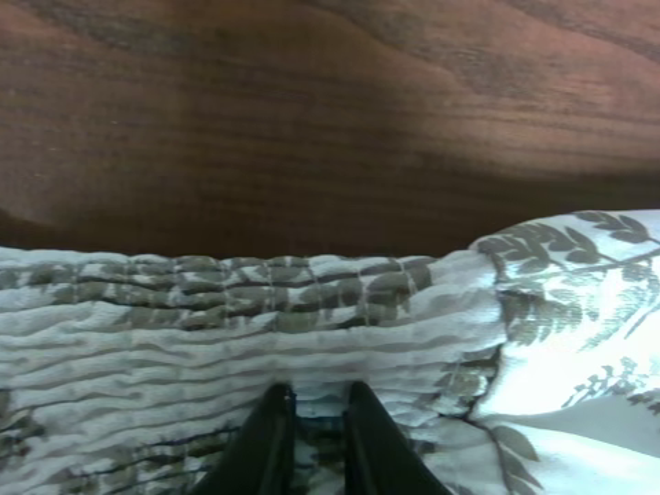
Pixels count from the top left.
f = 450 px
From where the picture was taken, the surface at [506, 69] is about 11 centimetres away.
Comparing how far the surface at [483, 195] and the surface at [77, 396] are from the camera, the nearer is the surface at [77, 396].
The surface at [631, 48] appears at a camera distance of 12 centimetres.
